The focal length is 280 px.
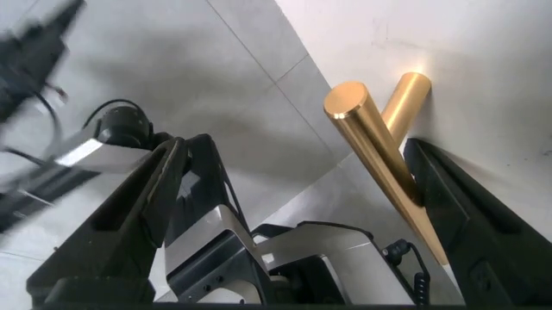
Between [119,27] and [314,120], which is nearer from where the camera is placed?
[119,27]

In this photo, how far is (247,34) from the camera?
0.61m

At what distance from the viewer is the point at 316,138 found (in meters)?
0.82

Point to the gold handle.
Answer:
[379, 155]

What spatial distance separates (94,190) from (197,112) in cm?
32.5

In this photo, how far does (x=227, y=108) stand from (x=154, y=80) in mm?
176

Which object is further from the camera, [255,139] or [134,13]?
[255,139]

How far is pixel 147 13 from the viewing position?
0.55 metres

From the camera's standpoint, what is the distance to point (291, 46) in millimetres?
644

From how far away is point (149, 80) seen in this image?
62.0 centimetres

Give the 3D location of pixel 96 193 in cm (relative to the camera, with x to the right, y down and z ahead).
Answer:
(-44.8, 9.9, 70.3)

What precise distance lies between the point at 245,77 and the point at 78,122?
39.1 centimetres

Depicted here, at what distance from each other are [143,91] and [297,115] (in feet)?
1.25

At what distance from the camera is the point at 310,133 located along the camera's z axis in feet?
2.65

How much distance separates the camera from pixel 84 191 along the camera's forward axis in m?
0.69

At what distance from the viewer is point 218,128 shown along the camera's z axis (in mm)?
731

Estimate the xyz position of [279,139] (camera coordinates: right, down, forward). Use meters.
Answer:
(0.017, -0.040, 0.798)
